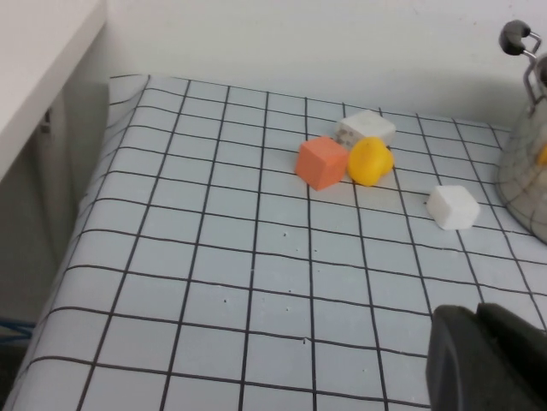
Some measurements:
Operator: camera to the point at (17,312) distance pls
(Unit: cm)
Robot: 92.9
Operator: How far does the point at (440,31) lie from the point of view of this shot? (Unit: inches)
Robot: 25.4
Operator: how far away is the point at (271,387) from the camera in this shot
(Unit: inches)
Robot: 13.7
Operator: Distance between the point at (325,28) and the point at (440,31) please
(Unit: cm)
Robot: 14.3
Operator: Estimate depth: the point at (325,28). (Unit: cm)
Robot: 64.0
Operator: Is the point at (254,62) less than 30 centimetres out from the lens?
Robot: nope
